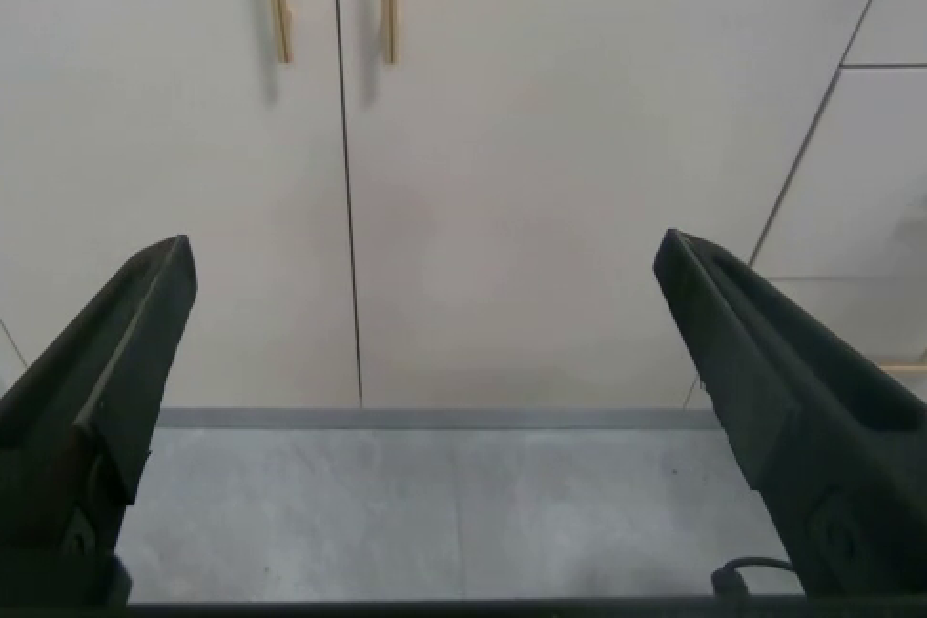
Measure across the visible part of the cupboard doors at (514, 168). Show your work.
Real size ≈ 40.3 cm
Edges: (351, 168), (788, 168)
Size in pixels = 788 - 351 = 437 px
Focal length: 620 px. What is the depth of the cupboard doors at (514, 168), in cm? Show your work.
Distance from the camera = focal length · real size / size in pixels = 620 · 40.3 / 437 = 57.2 cm
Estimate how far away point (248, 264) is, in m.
0.635
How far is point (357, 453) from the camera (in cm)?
85.8
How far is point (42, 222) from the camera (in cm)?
60.0
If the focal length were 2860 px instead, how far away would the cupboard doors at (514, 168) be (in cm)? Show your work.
Distance from the camera = focal length · real size / size in pixels = 2860 · 40.3 / 437 = 263.7 cm
